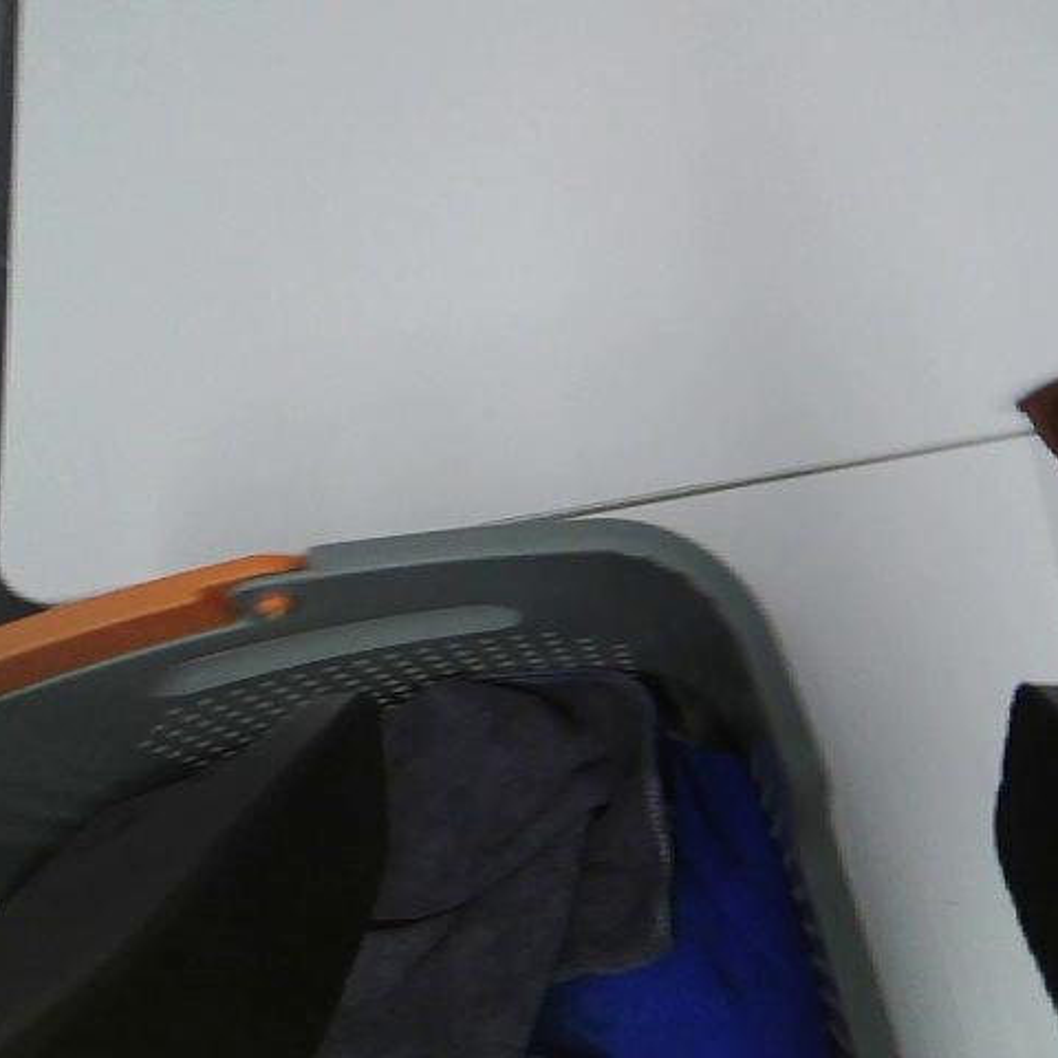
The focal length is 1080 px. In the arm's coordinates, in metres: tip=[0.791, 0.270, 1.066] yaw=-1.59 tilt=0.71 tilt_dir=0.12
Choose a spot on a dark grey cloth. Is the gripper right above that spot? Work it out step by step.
Dark grey cloth: at (499, 818)
Spot straight below the gripper: (759, 836)
Gap right in the picture ≈ -0.090 m
Gap up in the picture ≈ 0.005 m
Picture right, in the arm's axes = (cos(yaw), sin(yaw)) = (cos(-1.59), sin(-1.59)) = (-0.019, -1.000)
Picture up, in the arm's axes = (-sin(yaw), cos(yaw)) = (1.000, -0.019)
Move = gap right · picture right + gap up · picture up = -0.090 · (-0.019, -1.000) + 0.005 · (1.000, -0.019) = (0.007, 0.090) m
Goal = tip + move = (0.791, 0.270) + (0.007, 0.090) = (0.798, 0.360) m
Distance to move = √(0.007² + 0.090²) = 0.090 m
Lined up (within 0.02 m)? 0.090 ≥ 0.02, so no
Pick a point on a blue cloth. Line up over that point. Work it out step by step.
Blue cloth: at (695, 929)
Spot straight below the gripper: (759, 836)
Gap right in the picture ≈ -0.022 m
Gap up in the picture ≈ -0.030 m
Picture right, in the arm's axes = (cos(yaw), sin(yaw)) = (cos(-1.59), sin(-1.59)) = (-0.019, -1.000)
Picture up, in the arm's axes = (-sin(yaw), cos(yaw)) = (1.000, -0.019)
Move = gap right · picture right + gap up · picture up = -0.022 · (-0.019, -1.000) + (-0.030) · (1.000, -0.019) = (-0.030, 0.023) m
Goal = tip + move = (0.791, 0.270) + (-0.030, 0.023) = (0.761, 0.293) m
Distance to move = √((-0.030)² + 0.023²) = 0.038 m
Already lined up (within 0.02 m)? 0.038 ≥ 0.02, so no
